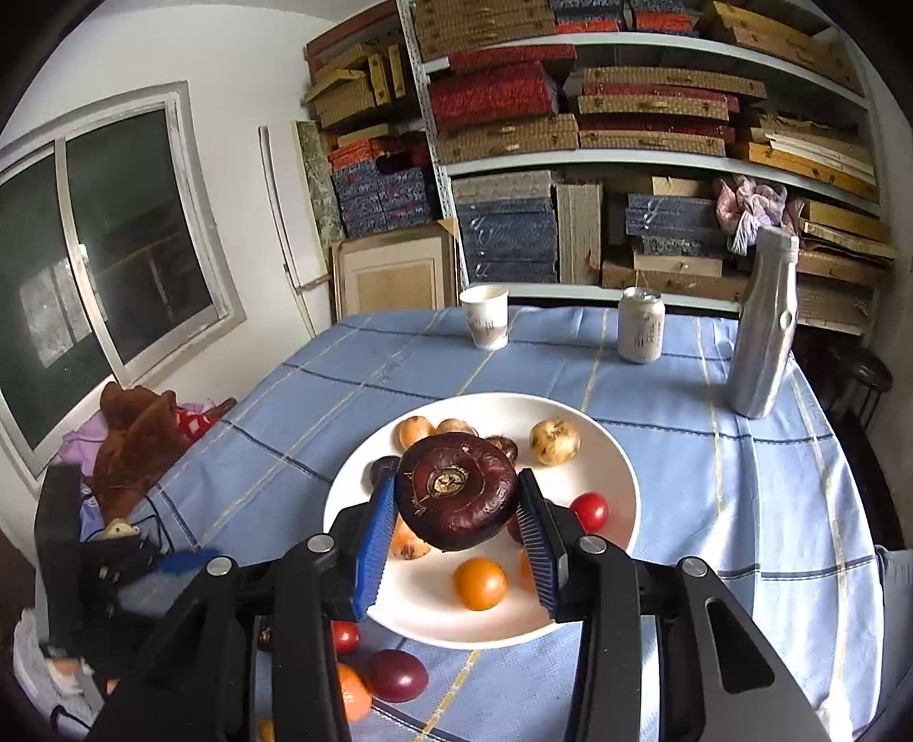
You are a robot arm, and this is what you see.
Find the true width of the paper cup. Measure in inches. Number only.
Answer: 2.4
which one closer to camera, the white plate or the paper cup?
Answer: white plate
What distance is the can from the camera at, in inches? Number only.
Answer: 15.9
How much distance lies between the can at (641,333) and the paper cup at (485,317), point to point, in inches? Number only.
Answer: 8.6
